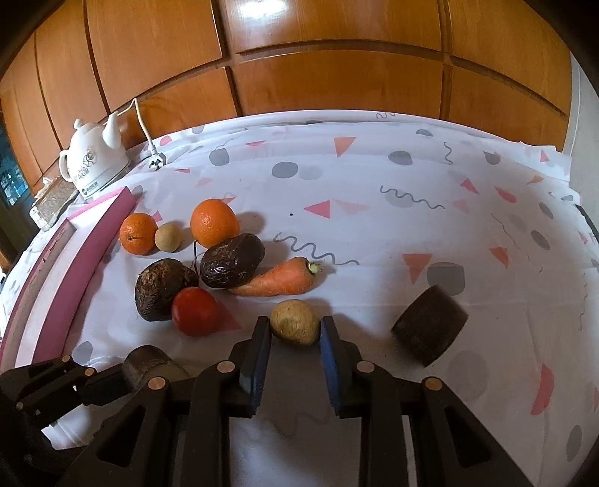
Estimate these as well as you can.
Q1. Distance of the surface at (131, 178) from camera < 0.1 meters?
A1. No

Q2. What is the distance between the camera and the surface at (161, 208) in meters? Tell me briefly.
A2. 0.239 meters.

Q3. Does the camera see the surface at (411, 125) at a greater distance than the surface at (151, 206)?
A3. Yes

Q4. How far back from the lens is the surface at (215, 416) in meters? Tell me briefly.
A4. Roughly 0.054 meters from the viewpoint.

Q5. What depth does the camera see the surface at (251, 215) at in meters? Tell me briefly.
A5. Around 0.206 meters.

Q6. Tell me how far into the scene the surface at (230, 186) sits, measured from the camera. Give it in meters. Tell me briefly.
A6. 0.247 meters.

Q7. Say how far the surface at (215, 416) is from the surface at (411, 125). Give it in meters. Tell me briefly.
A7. About 0.427 meters, straight-line.

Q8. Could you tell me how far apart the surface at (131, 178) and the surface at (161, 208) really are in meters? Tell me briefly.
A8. That's roughly 0.129 meters.

